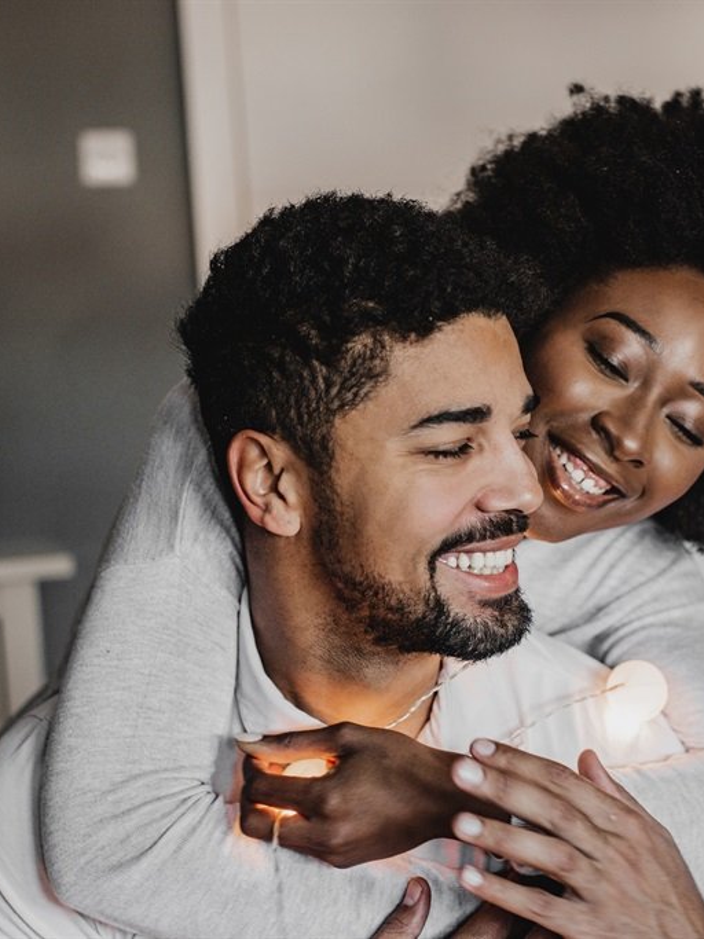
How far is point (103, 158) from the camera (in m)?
2.783
